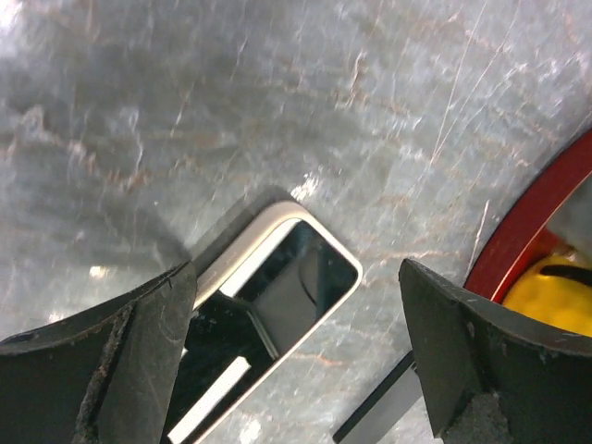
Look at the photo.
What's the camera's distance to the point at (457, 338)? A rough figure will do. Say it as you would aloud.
Nine centimetres
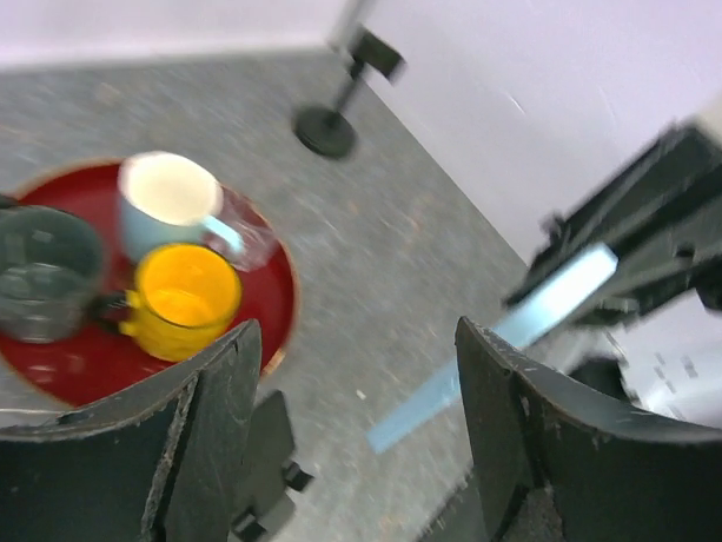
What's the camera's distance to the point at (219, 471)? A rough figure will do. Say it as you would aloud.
Eleven centimetres
